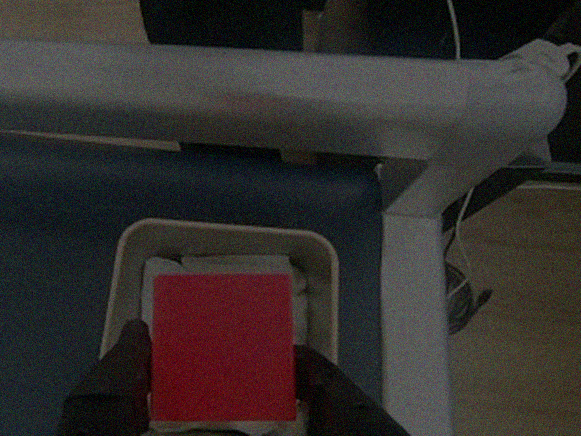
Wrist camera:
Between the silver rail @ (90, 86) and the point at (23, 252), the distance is one hundred seventeen millimetres.
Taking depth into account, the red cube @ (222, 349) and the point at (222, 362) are three millimetres apart.
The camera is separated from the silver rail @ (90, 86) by one hundred fifty-four millimetres.
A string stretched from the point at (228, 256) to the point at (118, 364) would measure ninety-one millimetres.
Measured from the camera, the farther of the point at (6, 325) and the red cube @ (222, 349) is the point at (6, 325).
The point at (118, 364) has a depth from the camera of one hundred six millimetres.
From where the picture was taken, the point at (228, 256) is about one hundred ninety-four millimetres away.
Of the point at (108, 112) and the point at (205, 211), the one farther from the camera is the point at (205, 211).
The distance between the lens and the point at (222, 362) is one hundred eighteen millimetres.
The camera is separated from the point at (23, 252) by two hundred twenty-two millimetres.
